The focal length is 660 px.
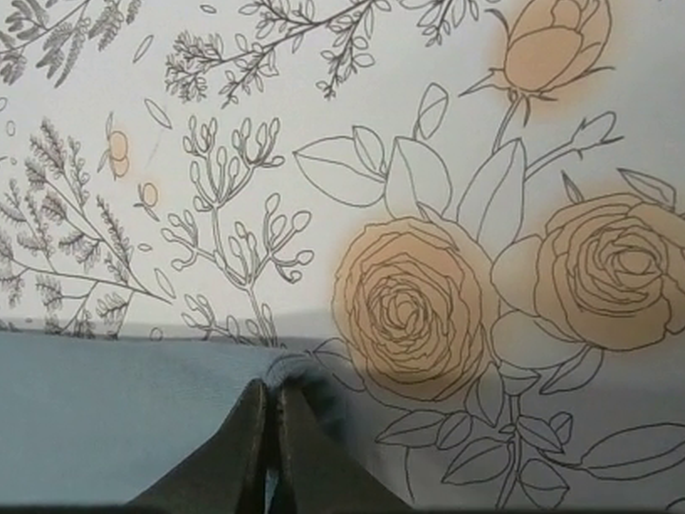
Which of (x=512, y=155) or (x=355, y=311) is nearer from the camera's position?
(x=512, y=155)

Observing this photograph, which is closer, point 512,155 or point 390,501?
point 390,501

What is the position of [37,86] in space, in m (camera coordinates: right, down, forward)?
(-0.104, -0.058, 0.221)

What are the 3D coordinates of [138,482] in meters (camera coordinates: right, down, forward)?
(-0.067, 0.075, 0.208)

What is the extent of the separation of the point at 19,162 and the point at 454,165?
17.5 centimetres

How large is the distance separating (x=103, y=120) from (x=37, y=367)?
0.104 meters

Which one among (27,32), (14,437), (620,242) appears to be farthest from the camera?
(14,437)

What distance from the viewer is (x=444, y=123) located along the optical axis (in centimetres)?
13.0

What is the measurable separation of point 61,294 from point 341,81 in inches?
5.46

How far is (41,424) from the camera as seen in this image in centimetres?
24.6

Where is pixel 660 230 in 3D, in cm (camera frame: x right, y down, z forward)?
(5.0, -0.4, 10.9)

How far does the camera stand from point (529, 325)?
12.3 cm

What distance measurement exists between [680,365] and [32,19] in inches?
8.48

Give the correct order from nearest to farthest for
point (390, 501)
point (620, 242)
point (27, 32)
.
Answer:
1. point (390, 501)
2. point (620, 242)
3. point (27, 32)

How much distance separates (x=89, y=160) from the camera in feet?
0.673

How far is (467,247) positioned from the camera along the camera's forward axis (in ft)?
0.425

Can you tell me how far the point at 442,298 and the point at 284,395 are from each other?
0.121ft

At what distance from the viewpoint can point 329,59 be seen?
0.145 meters

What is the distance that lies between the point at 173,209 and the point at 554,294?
0.351 ft

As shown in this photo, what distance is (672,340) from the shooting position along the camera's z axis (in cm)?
10.9

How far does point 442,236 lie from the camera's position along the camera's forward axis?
0.435 ft

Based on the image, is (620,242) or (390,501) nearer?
(390,501)

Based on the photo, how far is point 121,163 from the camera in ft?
0.641
